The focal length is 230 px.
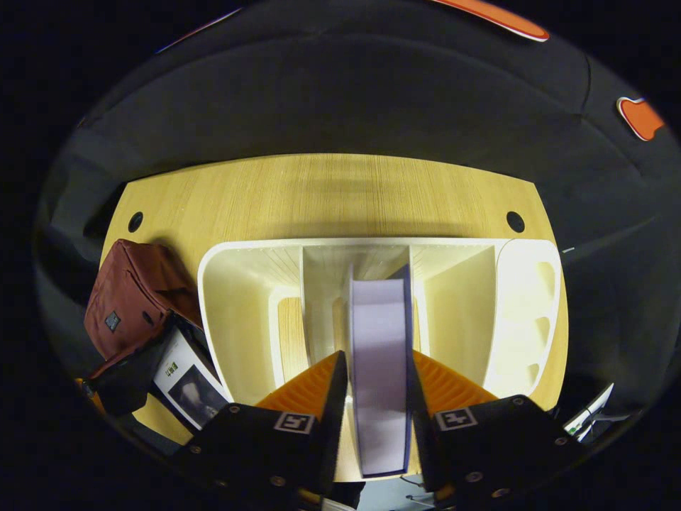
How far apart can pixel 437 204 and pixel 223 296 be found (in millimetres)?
386

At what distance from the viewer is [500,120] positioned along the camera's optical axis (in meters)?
0.20

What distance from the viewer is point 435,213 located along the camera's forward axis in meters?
0.39

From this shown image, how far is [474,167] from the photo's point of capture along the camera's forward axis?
409 millimetres

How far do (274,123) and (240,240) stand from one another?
216 millimetres

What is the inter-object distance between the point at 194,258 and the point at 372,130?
0.38 metres

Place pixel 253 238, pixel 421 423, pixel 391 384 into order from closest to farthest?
pixel 421 423 → pixel 391 384 → pixel 253 238

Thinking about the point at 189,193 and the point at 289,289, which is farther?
the point at 189,193

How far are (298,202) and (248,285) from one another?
0.20m

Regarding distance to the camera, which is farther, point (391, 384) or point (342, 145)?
point (342, 145)

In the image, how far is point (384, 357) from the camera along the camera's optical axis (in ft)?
0.40

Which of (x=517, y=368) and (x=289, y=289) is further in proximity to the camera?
(x=289, y=289)

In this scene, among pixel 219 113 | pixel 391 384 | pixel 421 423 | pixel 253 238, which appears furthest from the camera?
pixel 253 238

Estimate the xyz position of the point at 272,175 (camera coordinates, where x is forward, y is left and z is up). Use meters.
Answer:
(0.394, 0.133, 0.170)

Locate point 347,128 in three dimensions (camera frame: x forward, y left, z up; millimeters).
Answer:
(298, -5, 220)

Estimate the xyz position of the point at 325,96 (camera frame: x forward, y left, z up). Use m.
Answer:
(0.212, 0.026, 0.220)

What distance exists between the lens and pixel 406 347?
0.404 ft

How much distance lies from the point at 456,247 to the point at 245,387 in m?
0.26

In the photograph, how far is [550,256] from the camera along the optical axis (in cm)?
16.1

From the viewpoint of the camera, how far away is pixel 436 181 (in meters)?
0.41

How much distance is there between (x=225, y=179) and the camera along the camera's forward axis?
0.39 metres

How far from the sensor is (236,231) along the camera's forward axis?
1.172 ft

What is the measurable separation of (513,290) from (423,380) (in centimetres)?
14.5
